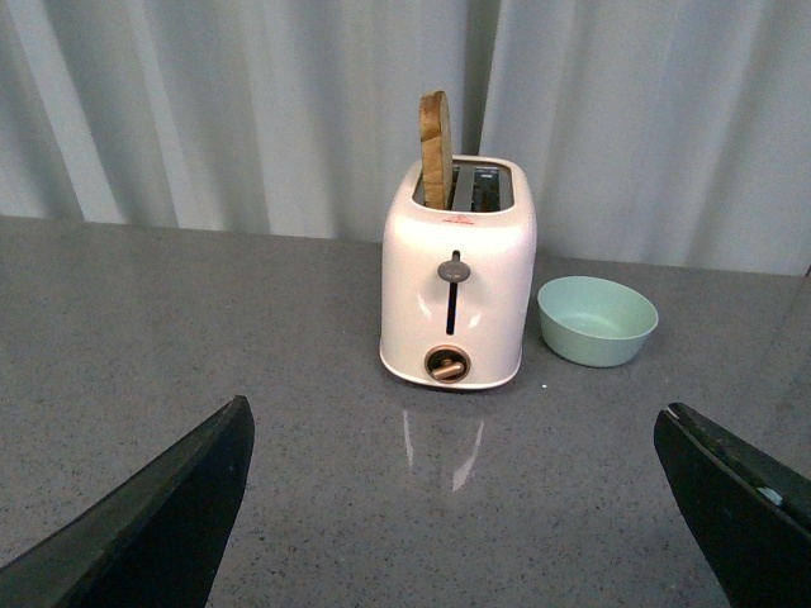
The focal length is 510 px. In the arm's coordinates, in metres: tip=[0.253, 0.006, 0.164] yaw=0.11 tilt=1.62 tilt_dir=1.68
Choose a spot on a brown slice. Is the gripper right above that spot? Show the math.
Brown slice: pixel (437, 145)
Spot straight below the gripper: below the picture
Gap right in the picture ≈ 0.021 m
Gap up in the picture ≈ 0.354 m
Picture right, in the arm's axes = (cos(yaw), sin(yaw)) = (cos(0.11), sin(0.11)) = (0.994, 0.110)
Picture up, in the arm's axes = (-sin(yaw), cos(yaw)) = (-0.110, 0.994)
Move = gap right * picture right + gap up * picture up = 0.021 * (0.994, 0.110) + 0.354 * (-0.110, 0.994) = (-0.018, 0.354) m
New position = tip + move = (0.253, 0.006) + (-0.018, 0.354) = (0.235, 0.360) m
Length of the move = sqrt((-0.018)^2 + 0.354^2) = 0.354 m
Lined up (within 0.02 m)? 0.354 >= 0.02, so no
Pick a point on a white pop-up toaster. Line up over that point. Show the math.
White pop-up toaster: pixel (456, 291)
Spot straight below the gripper: below the picture
Gap right in the picture ≈ 0.036 m
Gap up in the picture ≈ 0.272 m
Picture right, in the arm's axes = (cos(yaw), sin(yaw)) = (cos(0.11), sin(0.11)) = (0.994, 0.110)
Picture up, in the arm's axes = (-sin(yaw), cos(yaw)) = (-0.110, 0.994)
Move = gap right * picture right + gap up * picture up = 0.036 * (0.994, 0.110) + 0.272 * (-0.110, 0.994) = (0.006, 0.274) m
New position = tip + move = (0.253, 0.006) + (0.006, 0.274) = (0.259, 0.280) m
Length of the move = sqrt(0.006^2 + 0.274^2) = 0.274 m
Lined up before moving (within 0.02 m)? 0.274 >= 0.02, so no
